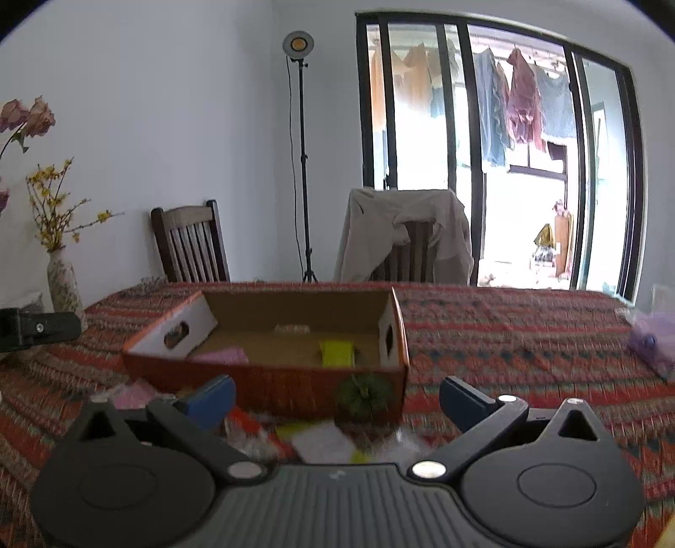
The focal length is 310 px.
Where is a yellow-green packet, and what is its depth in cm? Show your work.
Pixel: (336, 353)
Endpoints: (321, 353), (354, 353)
Apparent size = 354 − 321 = 33 px
True size ≈ 4.3 cm
Depth = focal length × true size / apparent size = 310 × 4.3 / 33 = 40.4 cm
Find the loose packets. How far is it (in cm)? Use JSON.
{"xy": [320, 441], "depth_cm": 25.1}
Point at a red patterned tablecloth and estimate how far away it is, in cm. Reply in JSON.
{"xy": [506, 337], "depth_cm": 45.5}
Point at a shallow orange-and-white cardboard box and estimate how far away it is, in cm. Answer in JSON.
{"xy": [270, 379], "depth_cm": 28.5}
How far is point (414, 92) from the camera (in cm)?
202.8
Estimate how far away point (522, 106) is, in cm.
196.2
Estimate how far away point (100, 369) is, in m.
0.385
